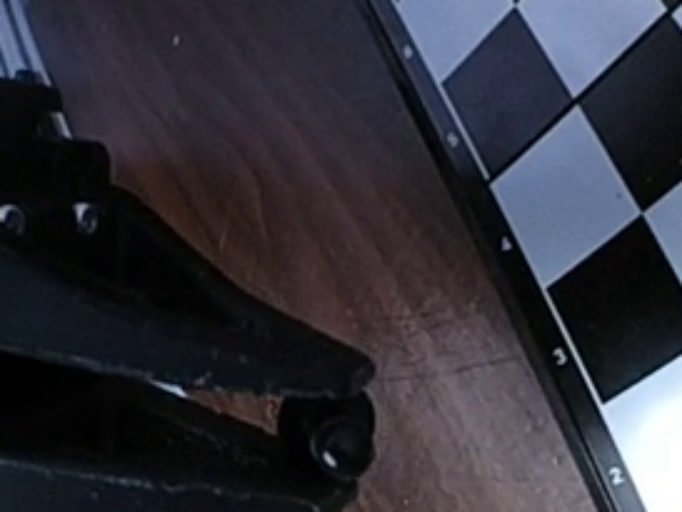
Is point (635, 206) less than 100 millimeters from the camera? Write 1 for yes and 0 for no.
0
From this vantage point, how far off is point (133, 283)? Reply in plain English.
Approximately 162 millimeters.
For this image, determine the depth of point (68, 253). Reply in plain English.
Its depth is about 150 millimeters.
